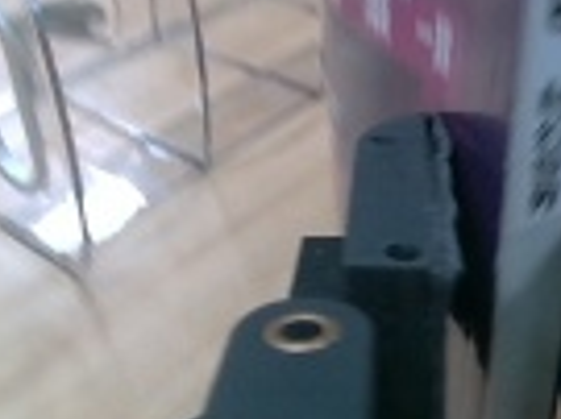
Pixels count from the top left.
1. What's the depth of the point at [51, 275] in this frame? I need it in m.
About 0.362 m from the camera.
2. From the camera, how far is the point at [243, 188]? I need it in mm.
Maybe 401 mm.
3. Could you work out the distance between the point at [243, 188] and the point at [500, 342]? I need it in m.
The distance is about 0.317 m.
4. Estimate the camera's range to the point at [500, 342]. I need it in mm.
The depth is 86 mm.
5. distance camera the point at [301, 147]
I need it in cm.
42.4 cm from the camera.
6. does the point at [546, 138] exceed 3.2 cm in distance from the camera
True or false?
true
